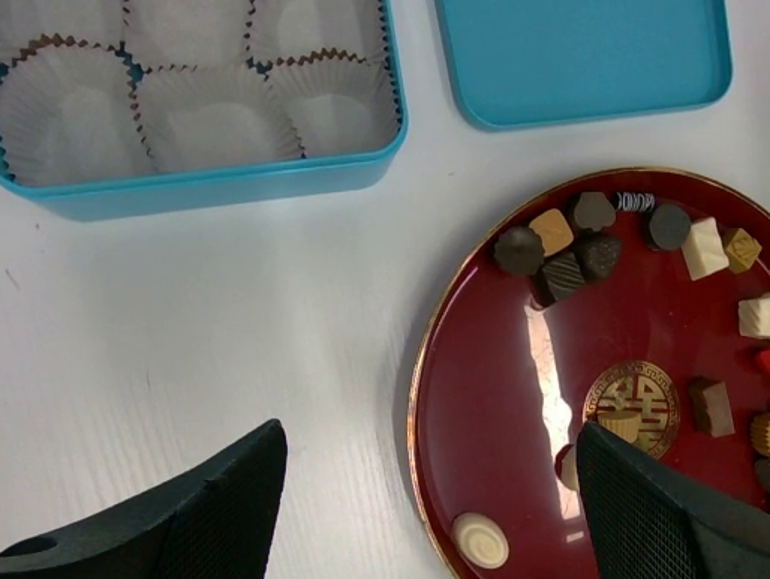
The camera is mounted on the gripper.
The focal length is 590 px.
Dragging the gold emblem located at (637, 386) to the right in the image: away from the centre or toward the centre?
away from the centre

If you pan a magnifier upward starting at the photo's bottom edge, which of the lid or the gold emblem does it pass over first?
the gold emblem

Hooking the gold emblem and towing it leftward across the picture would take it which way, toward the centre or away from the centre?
toward the centre

